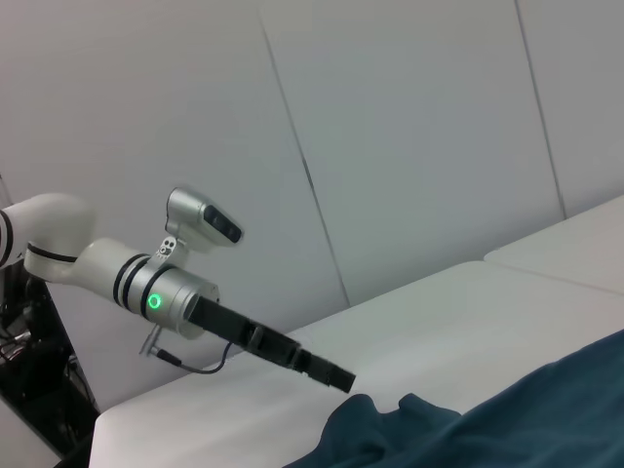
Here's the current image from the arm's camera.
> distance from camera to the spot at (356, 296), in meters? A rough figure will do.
Estimated at 0.95 meters.
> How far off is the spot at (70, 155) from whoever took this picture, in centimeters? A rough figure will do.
Somewhere near 80 centimeters.
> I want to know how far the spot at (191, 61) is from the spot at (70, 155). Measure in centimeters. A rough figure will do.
Close to 21 centimeters.
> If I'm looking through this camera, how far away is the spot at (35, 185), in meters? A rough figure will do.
0.79 meters, roughly.
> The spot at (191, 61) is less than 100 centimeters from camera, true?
Yes
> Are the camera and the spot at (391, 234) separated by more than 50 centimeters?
Yes
